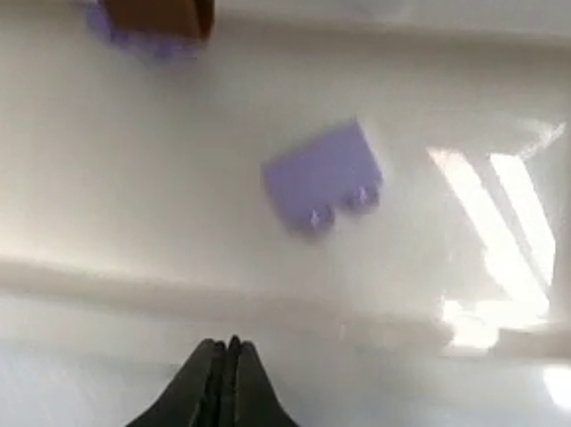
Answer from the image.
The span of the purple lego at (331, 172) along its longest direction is 1.3 inches.
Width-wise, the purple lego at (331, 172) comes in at 0.8 inches.
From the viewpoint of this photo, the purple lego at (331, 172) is 9.1 inches away.
